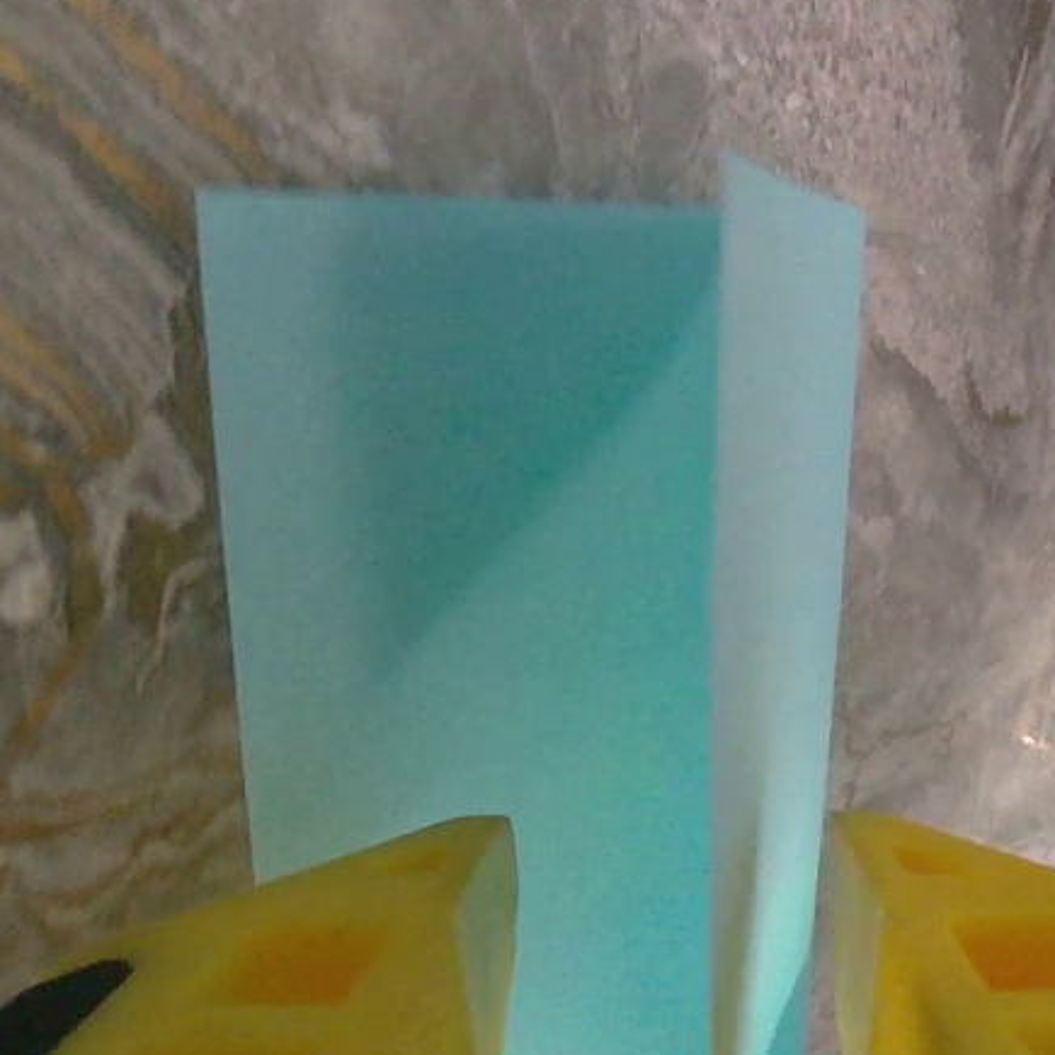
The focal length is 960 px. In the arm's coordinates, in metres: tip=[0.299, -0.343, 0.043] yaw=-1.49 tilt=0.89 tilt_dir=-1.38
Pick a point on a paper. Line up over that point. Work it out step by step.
Paper: pixel (520, 592)
Going straight down, the gripper lands at: (484, 762)
Error right in the picture ~ -0.006 m, ignoring height (the point only appears right of the landing spot because of the viewpoint)
Error up in the picture ~ 0.028 m
Picture right, in the arm's axes = (cos(yaw), sin(yaw)) = (cos(-1.49), sin(-1.49)) = (0.081, -0.997)
Picture up, in the arm's axes = (-sin(yaw), cos(yaw)) = (0.997, 0.081)
Move = error right * picture right + error up * picture up = -0.006 * (0.081, -0.997) + 0.028 * (0.997, 0.081) = (0.027, 0.008) m
New position = tip + move = (0.299, -0.343) + (0.027, 0.008) = (0.326, -0.335) m
Distance to move = sqrt(0.027**2 + 0.008**2) = 0.028 m
Lined up before the move (within 0.02 m)? 0.028 >= 0.02, so no
